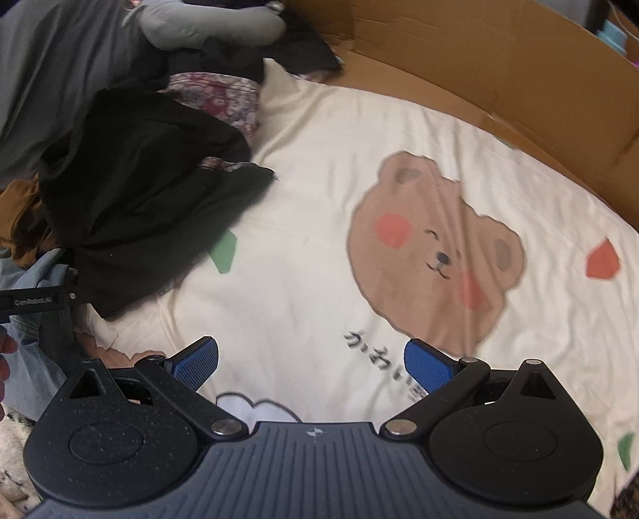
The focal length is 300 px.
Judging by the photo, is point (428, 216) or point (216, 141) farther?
point (216, 141)

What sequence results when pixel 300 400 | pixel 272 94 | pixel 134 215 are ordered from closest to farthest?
pixel 300 400 < pixel 134 215 < pixel 272 94

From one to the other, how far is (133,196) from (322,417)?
311mm

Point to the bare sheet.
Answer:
[312,223]

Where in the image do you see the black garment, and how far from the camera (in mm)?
[151,187], 295 mm

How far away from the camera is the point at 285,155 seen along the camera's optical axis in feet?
1.061

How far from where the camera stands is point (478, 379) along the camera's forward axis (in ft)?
0.240

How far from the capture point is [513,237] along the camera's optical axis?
0.250m

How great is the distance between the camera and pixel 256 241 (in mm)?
298

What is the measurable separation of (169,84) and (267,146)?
190mm

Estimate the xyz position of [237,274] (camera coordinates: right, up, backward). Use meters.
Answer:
(-0.084, -0.004, -0.296)

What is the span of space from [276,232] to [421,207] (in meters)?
0.146

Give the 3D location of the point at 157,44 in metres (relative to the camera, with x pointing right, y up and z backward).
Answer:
(-0.257, 0.362, -0.314)

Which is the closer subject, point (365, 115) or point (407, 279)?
point (407, 279)

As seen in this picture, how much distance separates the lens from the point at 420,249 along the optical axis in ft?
0.854

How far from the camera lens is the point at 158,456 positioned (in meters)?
0.042

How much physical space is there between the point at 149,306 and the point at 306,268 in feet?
0.639

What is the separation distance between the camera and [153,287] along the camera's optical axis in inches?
11.83

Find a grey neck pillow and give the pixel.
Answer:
(208, 24)

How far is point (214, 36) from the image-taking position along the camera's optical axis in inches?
12.09
